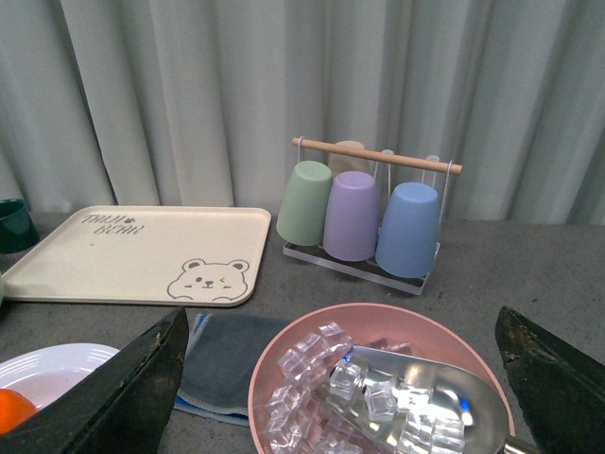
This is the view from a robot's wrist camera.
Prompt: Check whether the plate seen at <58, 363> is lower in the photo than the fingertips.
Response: Yes.

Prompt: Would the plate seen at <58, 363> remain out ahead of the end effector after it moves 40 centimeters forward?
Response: No.

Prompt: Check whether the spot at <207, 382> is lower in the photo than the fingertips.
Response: Yes.

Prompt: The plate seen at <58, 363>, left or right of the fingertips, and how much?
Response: Left: 27.2 centimeters.

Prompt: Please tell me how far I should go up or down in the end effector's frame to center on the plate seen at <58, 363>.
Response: Down: 25.4 centimeters.

